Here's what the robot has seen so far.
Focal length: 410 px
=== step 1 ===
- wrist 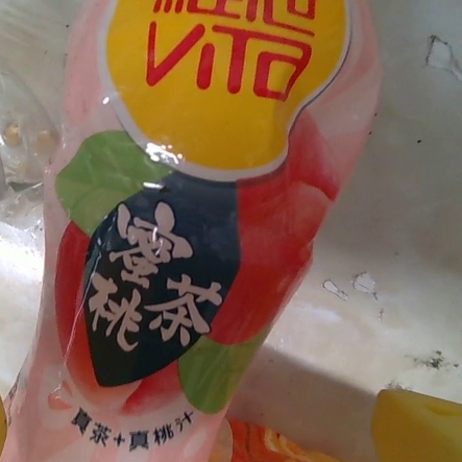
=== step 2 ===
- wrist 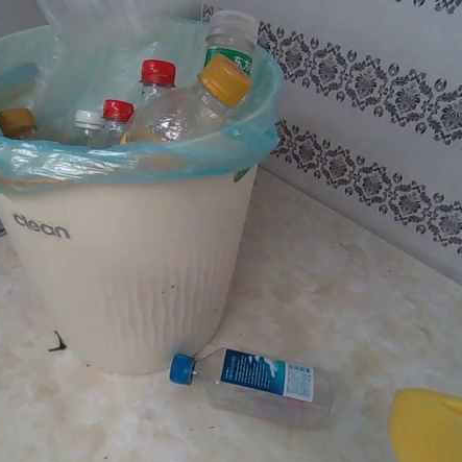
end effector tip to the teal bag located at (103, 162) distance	174 millimetres.
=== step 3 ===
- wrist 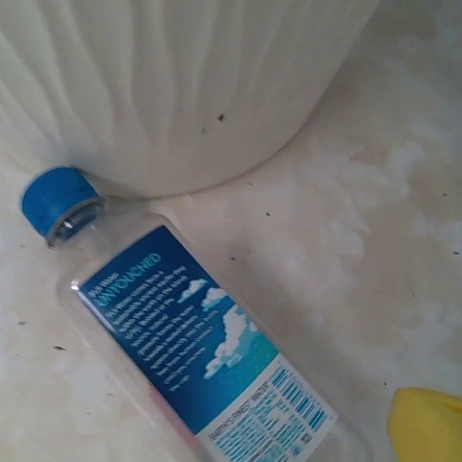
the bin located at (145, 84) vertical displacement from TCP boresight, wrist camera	65 millimetres up.
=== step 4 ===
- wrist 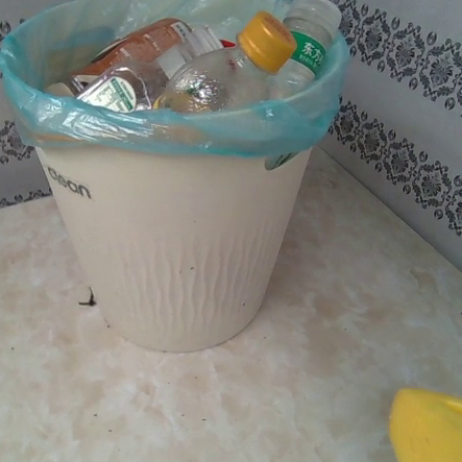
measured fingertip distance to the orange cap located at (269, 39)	205 millimetres.
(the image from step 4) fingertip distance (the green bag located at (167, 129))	174 millimetres.
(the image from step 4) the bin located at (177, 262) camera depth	337 millimetres.
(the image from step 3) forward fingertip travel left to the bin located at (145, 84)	65 millimetres.
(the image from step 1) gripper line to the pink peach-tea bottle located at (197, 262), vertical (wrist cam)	40 millimetres up.
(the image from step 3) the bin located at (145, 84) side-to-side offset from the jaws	13 millimetres to the left.
